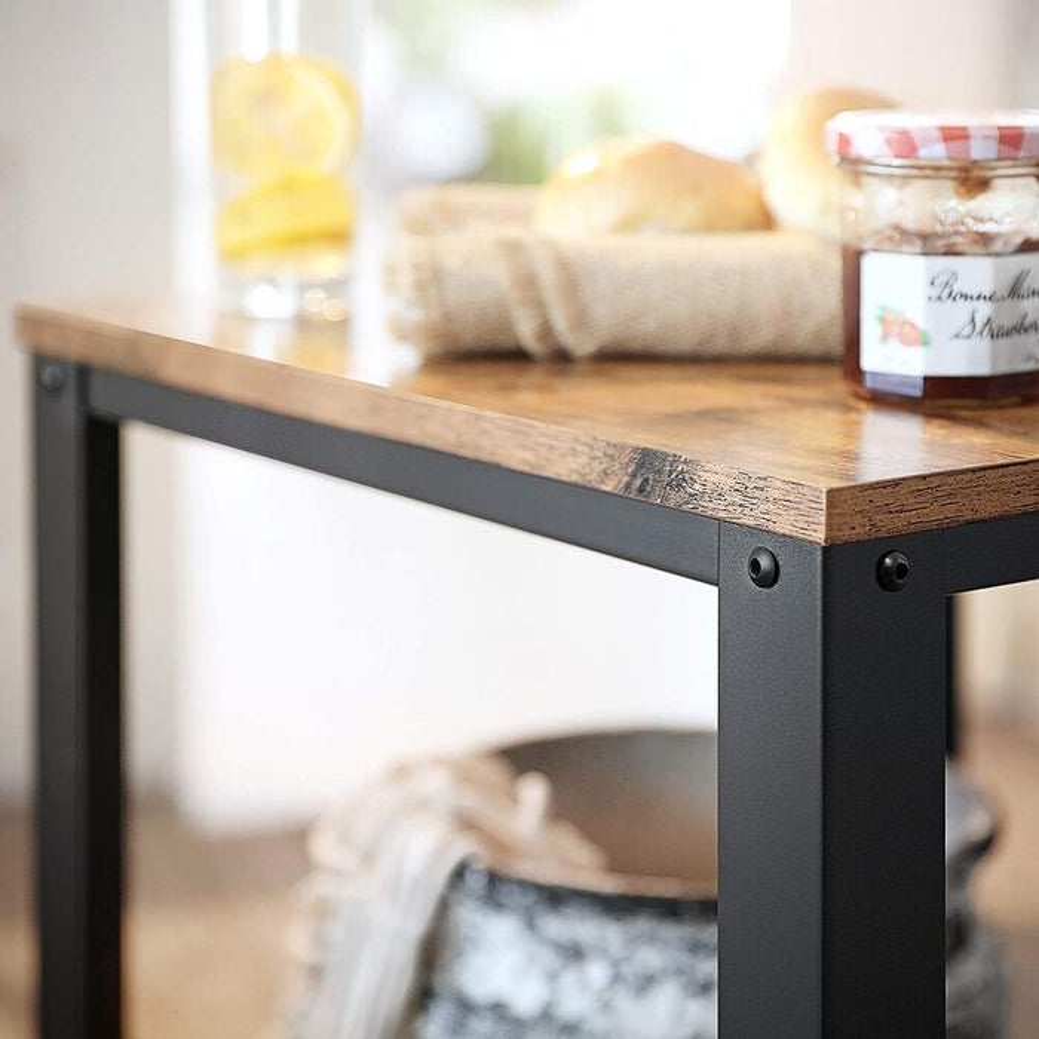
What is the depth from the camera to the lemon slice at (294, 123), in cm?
145.3
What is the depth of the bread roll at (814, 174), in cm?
131.1
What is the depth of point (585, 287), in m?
1.266
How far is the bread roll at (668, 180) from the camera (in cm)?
133.3
